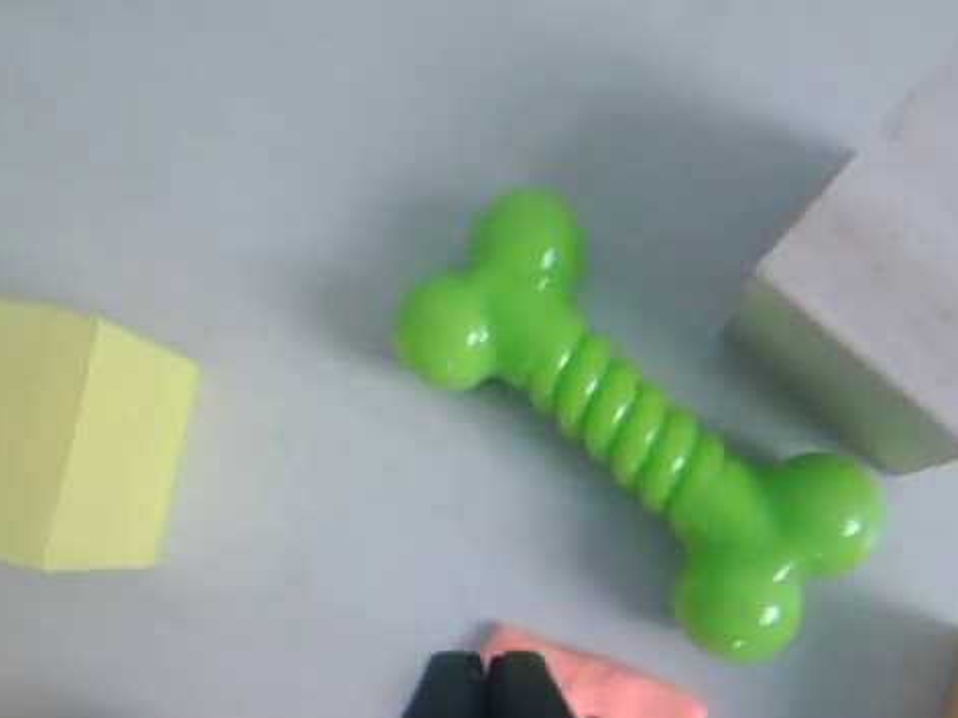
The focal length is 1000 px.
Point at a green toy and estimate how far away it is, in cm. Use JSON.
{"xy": [771, 527], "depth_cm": 24.7}
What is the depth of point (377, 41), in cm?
29.5
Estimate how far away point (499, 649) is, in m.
0.28
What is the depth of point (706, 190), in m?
0.28
